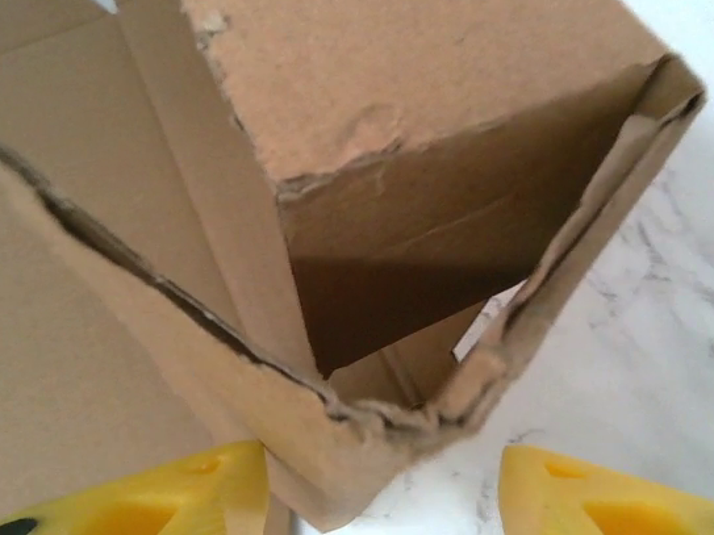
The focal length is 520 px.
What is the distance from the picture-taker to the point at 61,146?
0.26 metres

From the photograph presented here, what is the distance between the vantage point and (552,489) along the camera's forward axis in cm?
7.0

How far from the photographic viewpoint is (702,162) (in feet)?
0.72

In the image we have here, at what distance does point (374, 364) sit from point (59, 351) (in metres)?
0.13

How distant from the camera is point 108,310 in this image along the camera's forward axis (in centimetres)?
21.7

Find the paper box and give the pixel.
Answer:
(422, 95)

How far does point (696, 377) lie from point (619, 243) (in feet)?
0.19

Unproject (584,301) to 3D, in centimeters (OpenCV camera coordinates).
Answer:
(9.1, 1.4, 20.2)

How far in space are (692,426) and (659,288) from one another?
5.3cm

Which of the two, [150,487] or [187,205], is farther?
[187,205]

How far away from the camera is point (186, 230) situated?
0.761 ft

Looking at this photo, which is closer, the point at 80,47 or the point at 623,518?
the point at 623,518

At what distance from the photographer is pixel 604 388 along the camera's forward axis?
188 mm

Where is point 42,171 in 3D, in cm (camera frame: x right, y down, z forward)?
(-14.7, -4.5, 24.8)

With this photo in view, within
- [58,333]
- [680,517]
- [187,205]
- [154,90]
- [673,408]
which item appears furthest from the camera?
[154,90]

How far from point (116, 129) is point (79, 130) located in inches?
0.72

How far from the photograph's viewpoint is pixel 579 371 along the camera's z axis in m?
0.19

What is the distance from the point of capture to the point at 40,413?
0.20 meters
